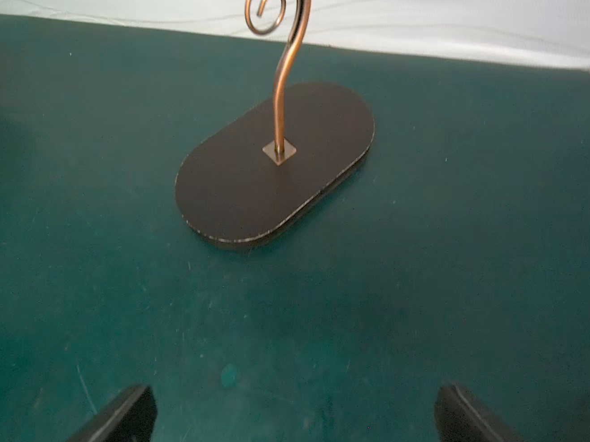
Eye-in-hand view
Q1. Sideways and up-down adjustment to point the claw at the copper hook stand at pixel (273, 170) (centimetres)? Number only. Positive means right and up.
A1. -1.5, 0.5

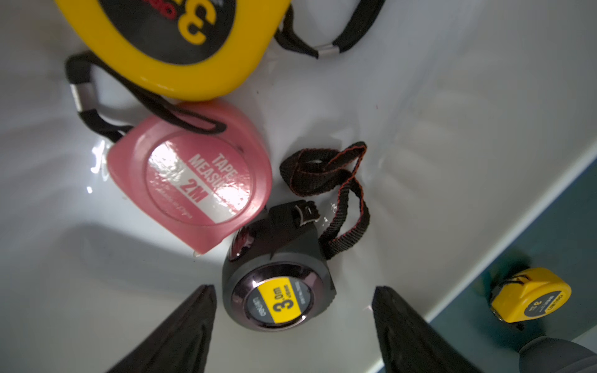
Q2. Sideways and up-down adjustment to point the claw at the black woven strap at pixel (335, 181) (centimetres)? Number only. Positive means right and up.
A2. 2.1, 3.8

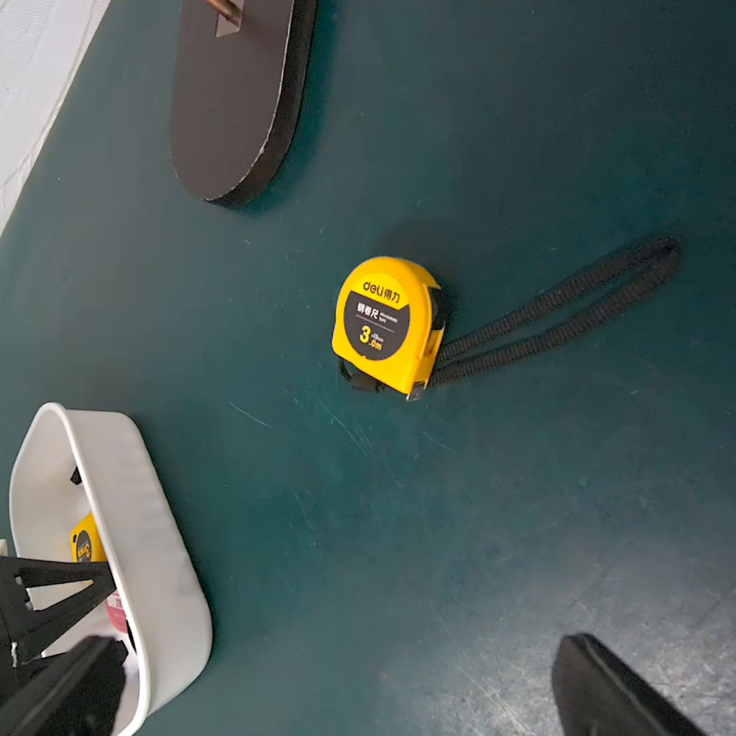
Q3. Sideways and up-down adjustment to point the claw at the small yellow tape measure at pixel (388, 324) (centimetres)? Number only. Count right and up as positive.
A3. 3.0, 1.8

